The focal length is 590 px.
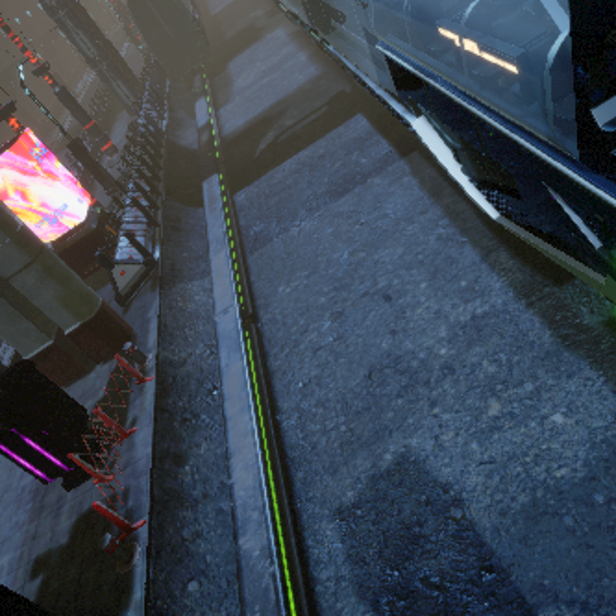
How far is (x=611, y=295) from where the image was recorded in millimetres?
7335

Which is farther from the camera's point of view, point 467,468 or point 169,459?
point 169,459

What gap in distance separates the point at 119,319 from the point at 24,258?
2595 mm

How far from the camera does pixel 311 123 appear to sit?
20299 mm

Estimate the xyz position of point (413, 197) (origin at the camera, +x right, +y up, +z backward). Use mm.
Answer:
(2505, 2707, -13929)

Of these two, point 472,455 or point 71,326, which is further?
point 71,326

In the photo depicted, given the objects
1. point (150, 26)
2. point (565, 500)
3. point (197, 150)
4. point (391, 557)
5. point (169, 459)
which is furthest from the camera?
point (150, 26)

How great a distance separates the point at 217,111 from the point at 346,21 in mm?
14225

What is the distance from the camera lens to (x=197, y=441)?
11.6 metres

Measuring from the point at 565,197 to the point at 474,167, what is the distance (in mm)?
3340

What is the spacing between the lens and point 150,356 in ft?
43.1

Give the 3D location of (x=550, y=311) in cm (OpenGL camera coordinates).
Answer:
(391, 0, -971)

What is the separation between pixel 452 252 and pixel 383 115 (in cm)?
754

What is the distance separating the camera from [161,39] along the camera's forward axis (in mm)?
30308

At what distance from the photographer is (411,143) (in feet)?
51.4

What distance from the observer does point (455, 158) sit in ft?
30.4

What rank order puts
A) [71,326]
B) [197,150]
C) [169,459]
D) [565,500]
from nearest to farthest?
[565,500]
[169,459]
[71,326]
[197,150]

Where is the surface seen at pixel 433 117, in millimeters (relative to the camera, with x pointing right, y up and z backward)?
(1995, 3061, -9150)

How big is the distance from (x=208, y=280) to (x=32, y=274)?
16.0ft

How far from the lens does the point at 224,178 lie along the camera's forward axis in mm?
20456

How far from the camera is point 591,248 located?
5.53m

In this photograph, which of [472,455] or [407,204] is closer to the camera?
[472,455]

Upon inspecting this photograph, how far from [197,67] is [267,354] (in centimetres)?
2587
